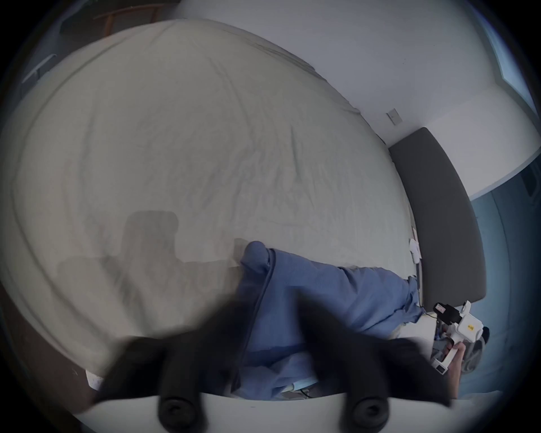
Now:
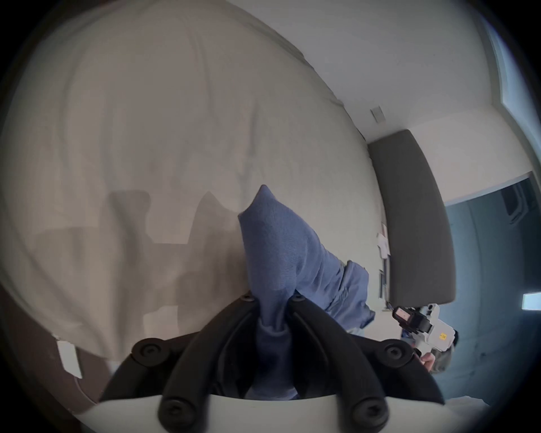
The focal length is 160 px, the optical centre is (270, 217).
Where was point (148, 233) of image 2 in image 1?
[179, 254]
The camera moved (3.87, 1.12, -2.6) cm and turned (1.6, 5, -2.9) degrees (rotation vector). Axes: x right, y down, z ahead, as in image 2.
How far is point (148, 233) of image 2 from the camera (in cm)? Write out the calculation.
Match in image 1: (179, 254)
Lens distortion: too large to triangulate
Estimated depth ≈ 12.2 cm
